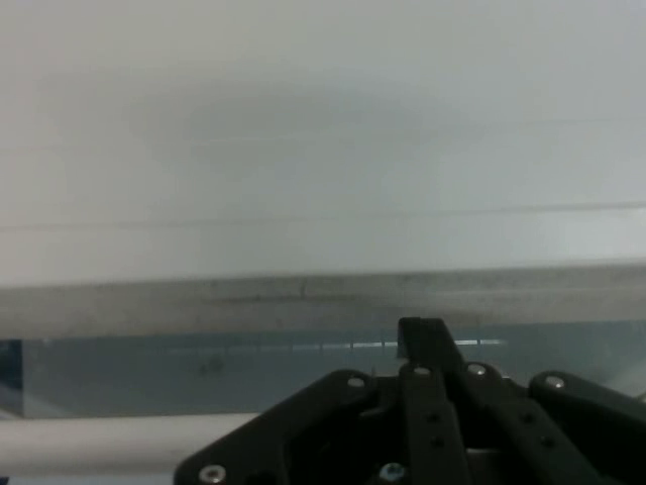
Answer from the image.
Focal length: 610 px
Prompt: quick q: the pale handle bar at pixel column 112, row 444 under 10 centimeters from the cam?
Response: no

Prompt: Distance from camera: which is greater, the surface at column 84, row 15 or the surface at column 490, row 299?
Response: the surface at column 84, row 15

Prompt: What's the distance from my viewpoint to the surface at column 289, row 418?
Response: around 11.8 centimeters

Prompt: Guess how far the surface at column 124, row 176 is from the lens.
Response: around 21.2 centimeters

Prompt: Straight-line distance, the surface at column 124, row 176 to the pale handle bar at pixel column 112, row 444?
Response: around 8.8 centimeters

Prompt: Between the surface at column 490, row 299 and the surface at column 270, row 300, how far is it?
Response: around 7.5 centimeters

